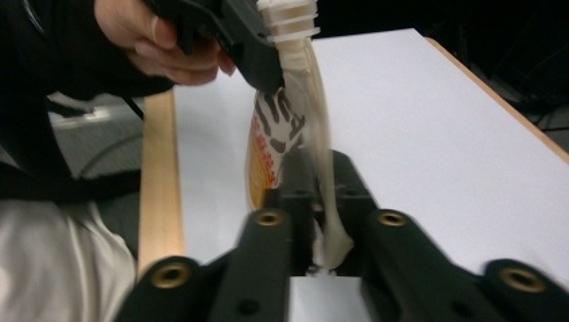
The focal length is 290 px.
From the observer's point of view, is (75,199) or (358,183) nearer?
(358,183)

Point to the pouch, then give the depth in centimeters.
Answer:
(278, 145), 12.4 centimeters

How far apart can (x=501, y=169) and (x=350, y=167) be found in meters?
0.39

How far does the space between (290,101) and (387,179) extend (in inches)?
11.65

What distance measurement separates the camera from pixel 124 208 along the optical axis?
40.2 cm

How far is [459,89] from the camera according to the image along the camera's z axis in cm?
48.9

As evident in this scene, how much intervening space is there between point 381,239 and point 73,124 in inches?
62.52

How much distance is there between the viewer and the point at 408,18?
4.467 feet

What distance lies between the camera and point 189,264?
2.43 inches

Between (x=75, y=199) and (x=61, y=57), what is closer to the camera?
(x=61, y=57)

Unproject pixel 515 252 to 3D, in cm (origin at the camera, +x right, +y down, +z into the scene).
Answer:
(24.6, 9.8, 30.7)

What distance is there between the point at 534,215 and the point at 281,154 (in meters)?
0.37

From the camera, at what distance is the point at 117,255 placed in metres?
0.34

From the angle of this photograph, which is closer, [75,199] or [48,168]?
[75,199]

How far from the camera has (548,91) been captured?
1.35 m

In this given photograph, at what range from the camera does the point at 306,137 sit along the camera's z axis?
0.10m

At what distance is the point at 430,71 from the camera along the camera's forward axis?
0.52 metres

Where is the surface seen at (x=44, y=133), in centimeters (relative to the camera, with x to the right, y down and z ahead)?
(-35.3, -4.0, 42.7)
